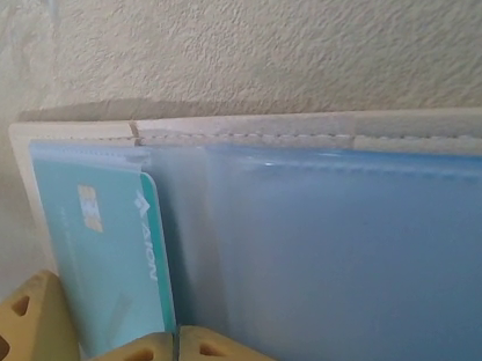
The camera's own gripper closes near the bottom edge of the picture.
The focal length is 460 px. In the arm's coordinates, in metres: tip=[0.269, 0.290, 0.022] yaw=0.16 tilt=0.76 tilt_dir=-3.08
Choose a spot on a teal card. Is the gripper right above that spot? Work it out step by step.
Teal card: pixel (111, 259)
Spot straight below the gripper: (210, 327)
Offset right in the image ~ -0.027 m
Offset up in the image ~ 0.008 m
Image right, in the arm's axes = (cos(yaw), sin(yaw)) = (cos(0.16), sin(0.16)) = (0.987, 0.159)
Image up, in the arm's axes = (-sin(yaw), cos(yaw)) = (-0.159, 0.987)
Move = offset right * image right + offset up * image up = -0.027 * (0.987, 0.159) + 0.008 * (-0.159, 0.987) = (-0.028, 0.004) m
New position = tip + move = (0.269, 0.290) + (-0.028, 0.004) = (0.241, 0.294) m
Distance to move = sqrt((-0.028)**2 + 0.004**2) = 0.028 m
Lined up (within 0.02 m)? 0.028 >= 0.02, so no
